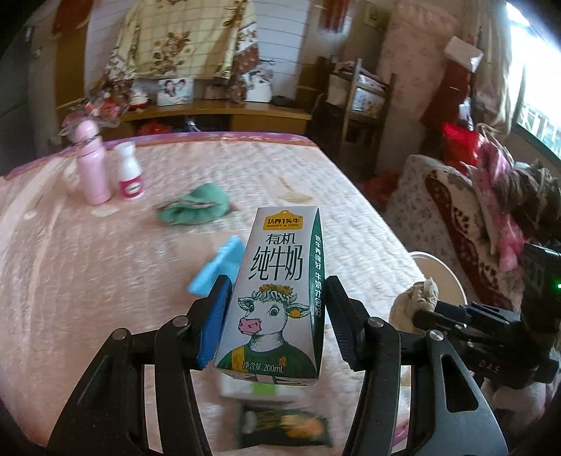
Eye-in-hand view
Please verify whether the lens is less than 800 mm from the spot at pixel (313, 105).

no

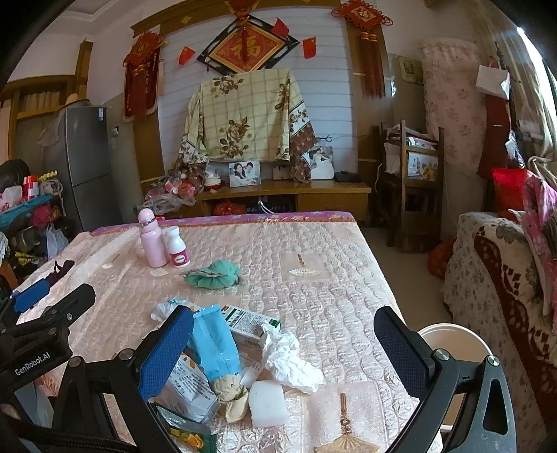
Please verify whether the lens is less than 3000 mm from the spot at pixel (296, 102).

yes

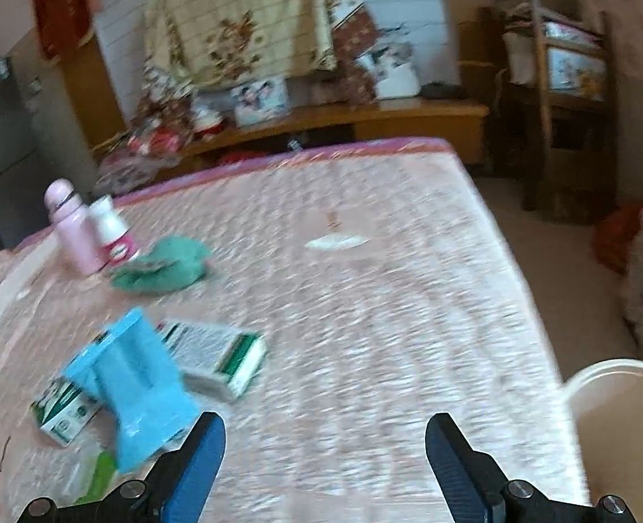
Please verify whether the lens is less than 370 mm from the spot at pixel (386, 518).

yes

